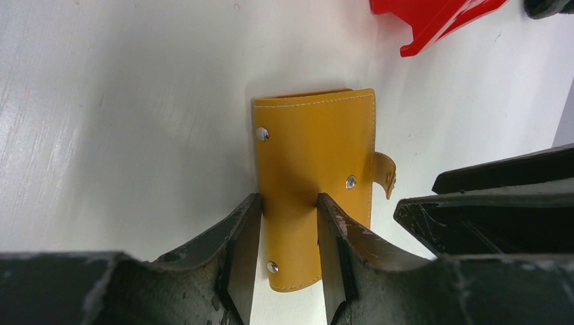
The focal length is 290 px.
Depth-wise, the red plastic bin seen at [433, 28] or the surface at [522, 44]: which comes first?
red plastic bin seen at [433, 28]

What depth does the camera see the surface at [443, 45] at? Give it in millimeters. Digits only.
235

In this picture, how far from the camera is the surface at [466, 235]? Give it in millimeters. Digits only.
119

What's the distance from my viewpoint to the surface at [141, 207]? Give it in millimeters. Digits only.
118

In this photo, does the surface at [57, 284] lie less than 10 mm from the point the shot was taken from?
no

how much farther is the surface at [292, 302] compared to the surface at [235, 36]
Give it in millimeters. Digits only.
57

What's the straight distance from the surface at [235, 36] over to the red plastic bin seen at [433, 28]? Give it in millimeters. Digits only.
99

